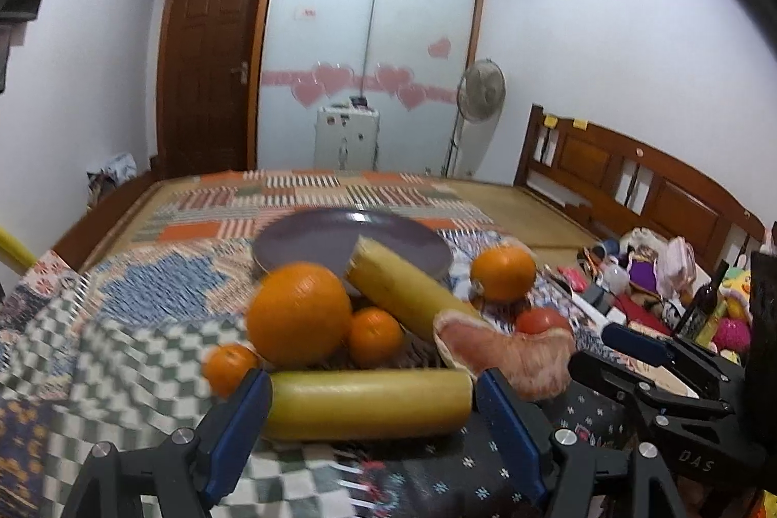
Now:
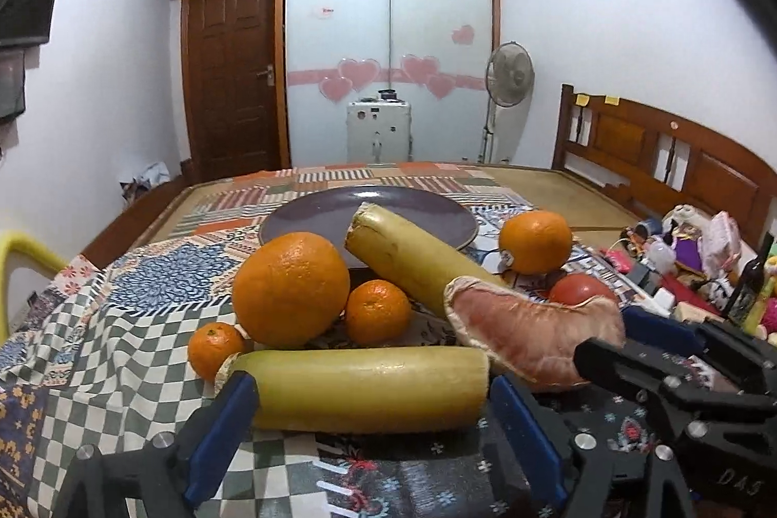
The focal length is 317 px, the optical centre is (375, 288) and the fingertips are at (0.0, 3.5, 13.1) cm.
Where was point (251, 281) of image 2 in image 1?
[265, 309]
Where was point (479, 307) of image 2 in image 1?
[463, 338]
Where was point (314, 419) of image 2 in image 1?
[330, 430]
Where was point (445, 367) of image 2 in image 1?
[437, 386]
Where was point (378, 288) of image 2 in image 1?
[375, 315]
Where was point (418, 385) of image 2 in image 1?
[416, 401]
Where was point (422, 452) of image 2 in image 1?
[418, 453]
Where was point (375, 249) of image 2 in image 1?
[375, 283]
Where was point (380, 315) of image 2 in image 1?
[378, 340]
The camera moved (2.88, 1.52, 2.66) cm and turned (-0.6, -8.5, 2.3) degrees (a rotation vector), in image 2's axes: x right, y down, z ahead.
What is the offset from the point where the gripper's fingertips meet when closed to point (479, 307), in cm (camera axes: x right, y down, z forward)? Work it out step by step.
In image 1: (463, 338)
Lens distortion: small
Without the rotation = (463, 338) rotated by (0.6, 8.5, -2.3) degrees = (518, 333)
Shift in x = 518 - 479 = 39 px
Pixels from centre = 518 - 375 = 143 px
Depth = (focal length · move right - pixels from centre · move ahead) / shift = (317 · 2.88 - 143 · 2.66) / 39 = (912.96 - 380.38) / 39 = 532.58 / 39 = 13.7 cm
Right of the camera ≈ 4.7 cm
Down from the camera ≈ 0.8 cm
From the fingertips = (right, down, depth) - fingertips = (4.7, 0.8, 13.7) - (0.0, 3.5, 13.1) = (4.7, -2.7, 0.6) cm
Would closing now pinch that exact spot? no
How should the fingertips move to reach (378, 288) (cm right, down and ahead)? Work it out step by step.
In image 1: (375, 315)
Lens distortion: small
Without the rotation = (375, 315) rotated by (0.6, 8.5, -2.3) degrees = (423, 311)
Shift in x = 423 - 378 = 45 px
Pixels from centre = 423 - 375 = 48 px
Depth = (focal length · move right - pixels from centre · move ahead) / shift = (317 · 2.88 - 48 · 2.66) / 45 = (912.96 - 127.68) / 45 = 785.28 / 45 = 17.5 cm
Right of the camera = (x - centre x) · depth / focal length = (378 - 375) · 17.5 / 317 = 0.2 cm
Down from the camera = (y - centre y) · depth / focal length = (288 - 288) · 17.5 / 317 = 0.0 cm
From the fingertips = (right, down, depth) - fingertips = (0.2, 0.0, 17.5) - (0.0, 3.5, 13.1) = (0.2, -3.5, 4.4) cm
Would closing now pinch that exact spot? no
